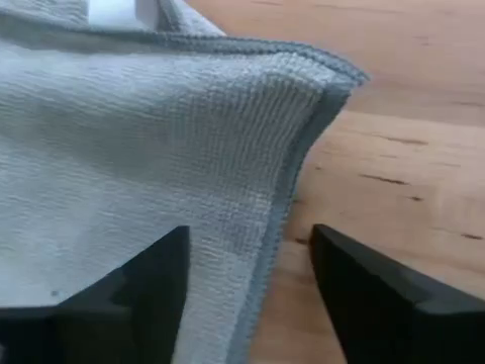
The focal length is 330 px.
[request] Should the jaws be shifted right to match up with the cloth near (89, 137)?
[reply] No.
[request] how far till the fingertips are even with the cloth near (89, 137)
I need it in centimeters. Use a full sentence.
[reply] The fingertips would draw even with the cloth near (89, 137) after a forward move of 2.5 cm.
